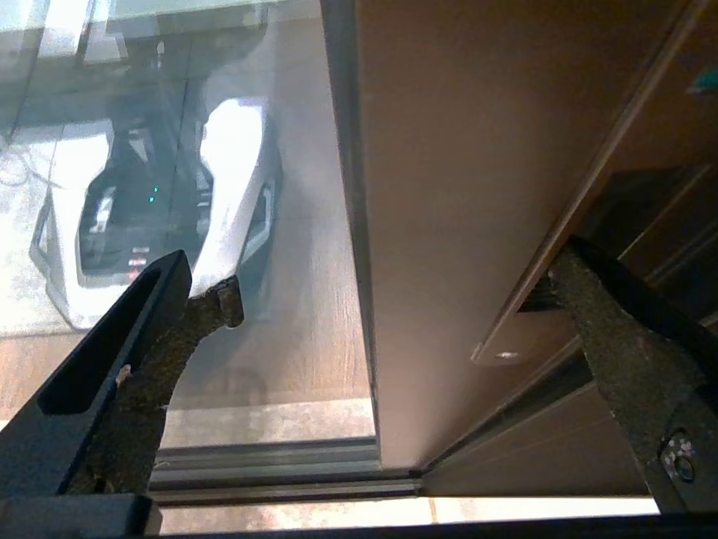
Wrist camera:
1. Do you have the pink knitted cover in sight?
no
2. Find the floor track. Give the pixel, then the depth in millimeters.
(274, 480), 1070 millimetres
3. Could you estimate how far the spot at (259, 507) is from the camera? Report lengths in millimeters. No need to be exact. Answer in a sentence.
That's 1059 millimetres.
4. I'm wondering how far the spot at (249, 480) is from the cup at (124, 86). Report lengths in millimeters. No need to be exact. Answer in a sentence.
I don't see any cup in this image.
